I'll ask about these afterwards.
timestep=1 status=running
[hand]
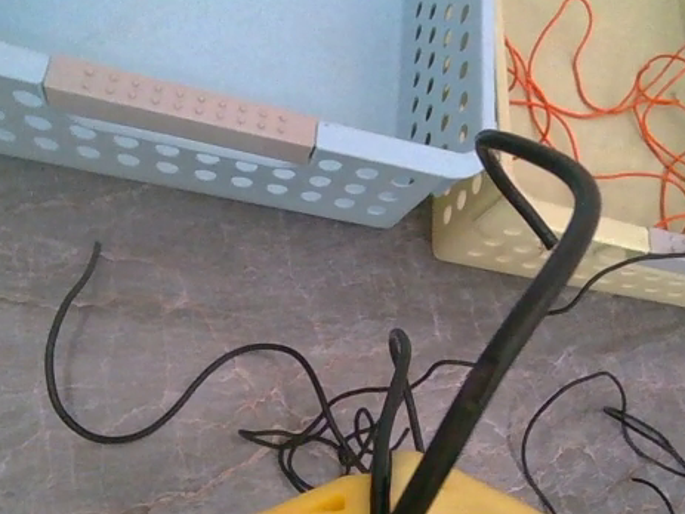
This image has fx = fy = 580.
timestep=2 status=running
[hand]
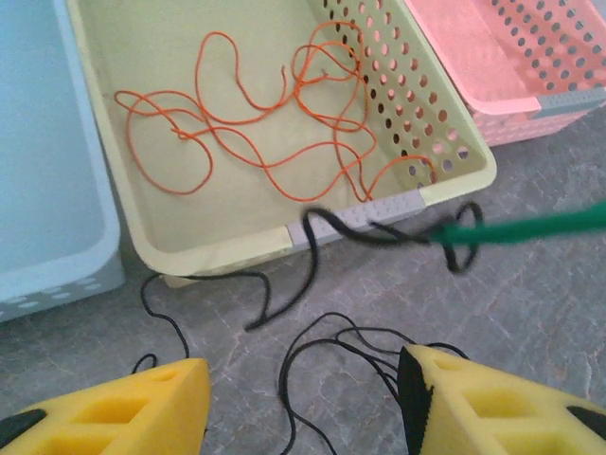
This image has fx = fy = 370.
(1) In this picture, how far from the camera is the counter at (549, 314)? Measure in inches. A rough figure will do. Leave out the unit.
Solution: 12
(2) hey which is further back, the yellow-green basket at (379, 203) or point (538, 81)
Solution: point (538, 81)
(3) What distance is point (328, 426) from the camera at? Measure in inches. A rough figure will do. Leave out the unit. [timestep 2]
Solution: 9
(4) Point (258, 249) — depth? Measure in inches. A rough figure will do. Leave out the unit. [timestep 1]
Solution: 10
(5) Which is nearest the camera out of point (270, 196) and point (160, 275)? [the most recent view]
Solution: point (160, 275)
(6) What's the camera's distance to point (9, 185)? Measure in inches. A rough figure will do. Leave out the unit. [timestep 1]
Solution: 9
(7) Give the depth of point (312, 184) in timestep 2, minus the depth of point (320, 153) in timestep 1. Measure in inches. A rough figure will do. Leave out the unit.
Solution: 4
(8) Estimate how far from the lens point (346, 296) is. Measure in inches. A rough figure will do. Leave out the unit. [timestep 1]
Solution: 10
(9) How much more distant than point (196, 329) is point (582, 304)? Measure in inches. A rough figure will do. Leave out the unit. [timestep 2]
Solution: 3
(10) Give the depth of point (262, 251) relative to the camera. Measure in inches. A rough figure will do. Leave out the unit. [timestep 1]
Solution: 10
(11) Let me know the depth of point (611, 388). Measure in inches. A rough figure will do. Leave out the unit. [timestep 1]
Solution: 11
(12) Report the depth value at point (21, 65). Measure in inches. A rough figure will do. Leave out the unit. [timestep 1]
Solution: 7
